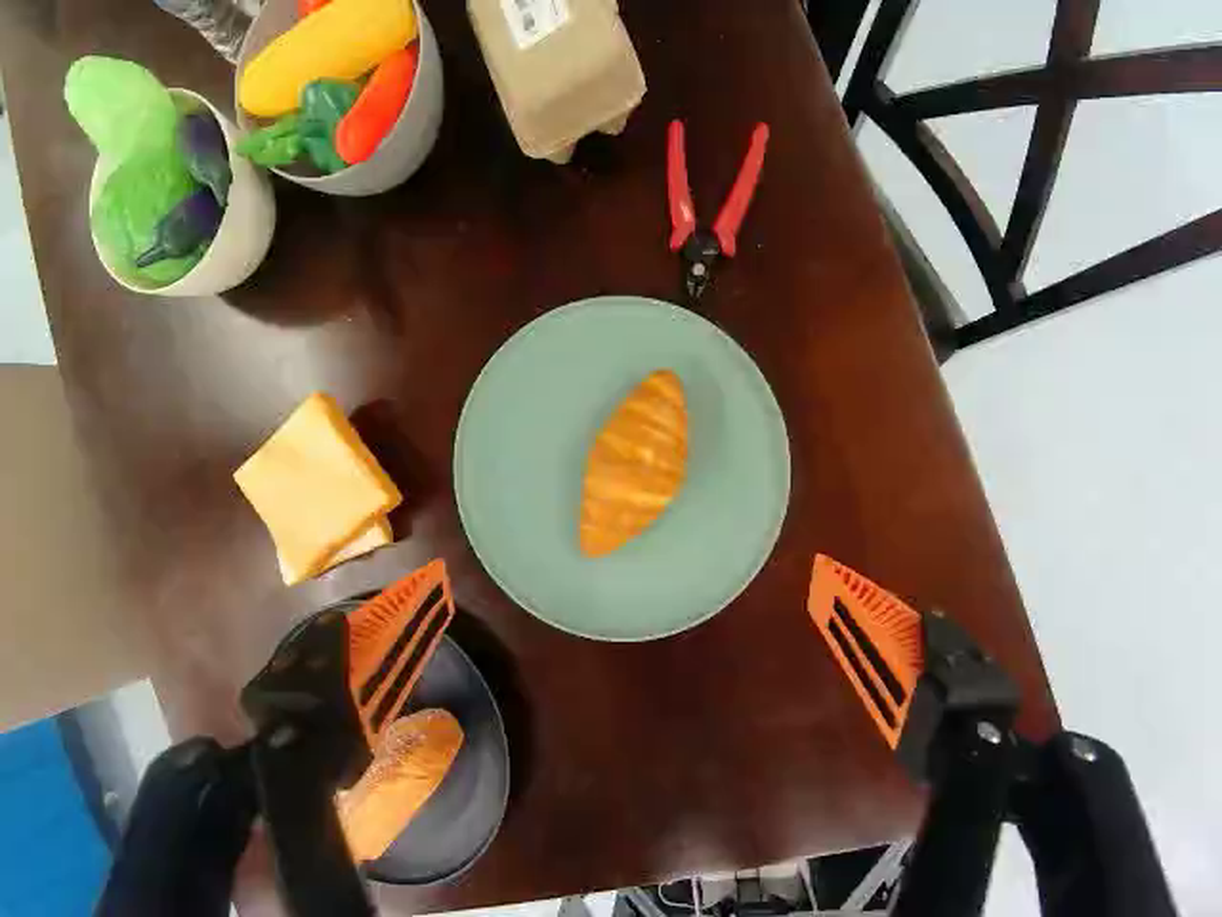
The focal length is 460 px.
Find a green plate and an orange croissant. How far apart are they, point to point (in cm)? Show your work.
Green plate: at (526, 554), depth: about 36.6 cm
Orange croissant: at (634, 463), depth: about 30.5 cm
Difference in the image plane: about 11.2 cm
Depth difference = 36.6 - 30.5 = 6.1 cm
Distance = sqrt(difference in the image plane^2 + depth difference^2) = sqrt(11.2^2 + 6.1^2) = 12.8 cm
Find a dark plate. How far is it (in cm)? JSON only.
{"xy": [484, 812], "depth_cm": 38.4}
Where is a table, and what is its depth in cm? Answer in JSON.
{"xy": [669, 765], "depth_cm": 36.1}
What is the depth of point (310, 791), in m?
0.092
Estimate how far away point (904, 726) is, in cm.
12.1
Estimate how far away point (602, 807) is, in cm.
37.3
